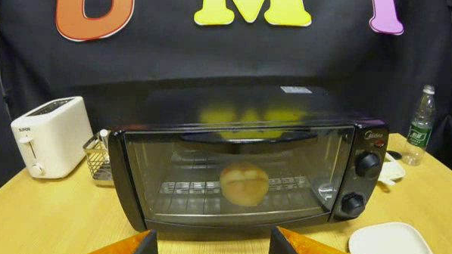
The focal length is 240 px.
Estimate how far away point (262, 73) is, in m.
0.614
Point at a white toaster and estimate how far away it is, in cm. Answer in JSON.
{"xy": [54, 131], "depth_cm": 41.0}
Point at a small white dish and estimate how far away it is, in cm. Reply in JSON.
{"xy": [387, 244], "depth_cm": 24.4}
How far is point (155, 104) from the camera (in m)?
0.333
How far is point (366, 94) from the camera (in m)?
0.644
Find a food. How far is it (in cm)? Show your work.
Location: (241, 176)
Edge pixels: (220, 184), (268, 184)
Apparent size = 268 - 220 = 48 px
Actual size ~ 5.6 cm
Distance from the camera = focal length * actual size / apparent size = 240 * 5.6 / 48 = 28.0 cm
